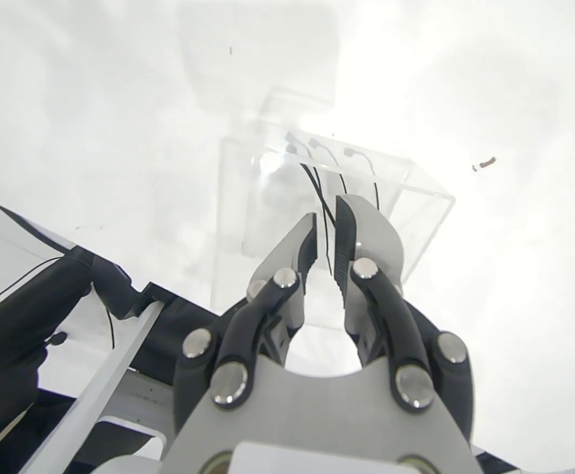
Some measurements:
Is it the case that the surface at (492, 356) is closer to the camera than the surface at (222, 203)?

no

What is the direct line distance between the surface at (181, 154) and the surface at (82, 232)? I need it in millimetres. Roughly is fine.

about 93 millimetres

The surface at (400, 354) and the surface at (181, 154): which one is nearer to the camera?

the surface at (400, 354)

